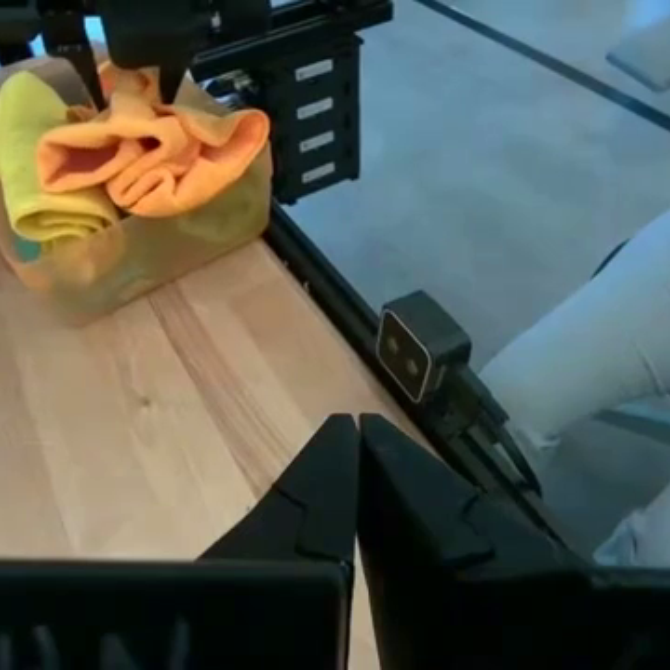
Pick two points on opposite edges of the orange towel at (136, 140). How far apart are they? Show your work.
Physical size ≈ 10.9 cm
Edges: (70, 123), (245, 169)
Size in pixels = sqrt((245 - 70)^2 + (169 - 123)^2) = 181 px
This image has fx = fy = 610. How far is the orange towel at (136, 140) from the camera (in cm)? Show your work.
Distance from the camera = focal length * physical size / size in pixels = 610 * 10.9 / 181 = 36.7 cm
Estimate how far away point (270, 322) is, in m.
0.398
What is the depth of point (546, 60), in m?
1.929
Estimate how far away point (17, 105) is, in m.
0.445
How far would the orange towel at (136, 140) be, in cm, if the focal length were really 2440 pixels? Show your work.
Distance from the camera = focal length * physical size / size in pixels = 2440 * 10.9 / 181 = 146.9 cm
